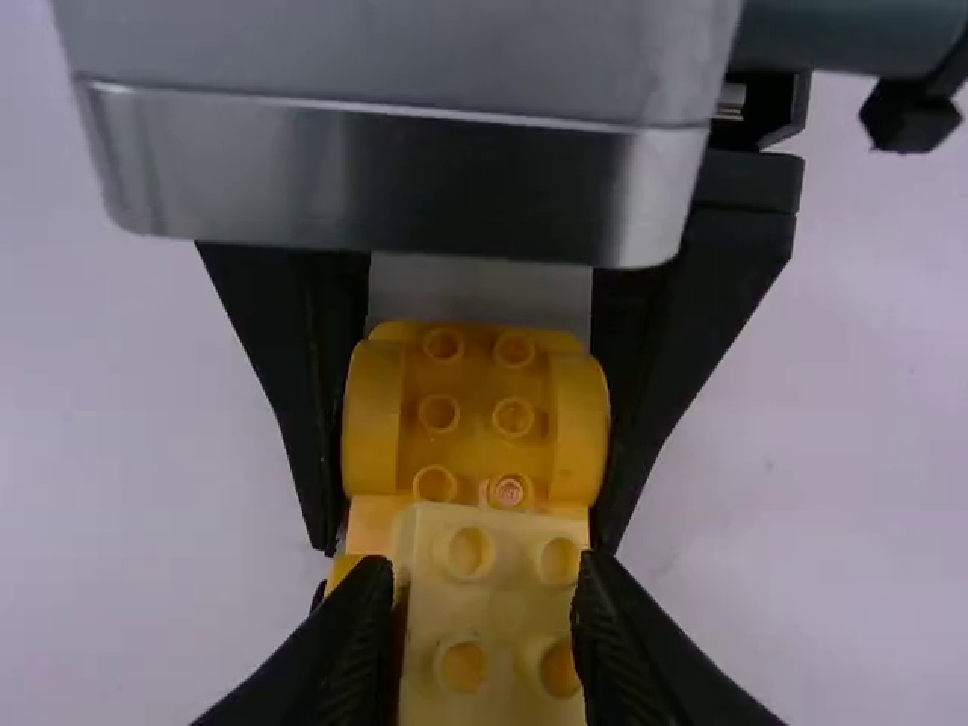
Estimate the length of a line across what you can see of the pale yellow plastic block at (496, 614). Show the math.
Actual size ≈ 2.6 cm
Endpoints: (407, 614), (567, 614)
Size in the image = 567 − 407 = 160 px
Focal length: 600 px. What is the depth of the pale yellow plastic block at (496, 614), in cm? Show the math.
Distance = focal length × actual size / size in the image = 600 × 2.6 / 160 = 9.8 cm
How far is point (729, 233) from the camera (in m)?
0.089
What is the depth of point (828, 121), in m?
0.204
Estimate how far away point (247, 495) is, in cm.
14.1
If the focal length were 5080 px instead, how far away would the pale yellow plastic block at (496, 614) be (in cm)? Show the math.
Distance = focal length × actual size / size in the image = 5080 × 2.6 / 160 = 82.5 cm
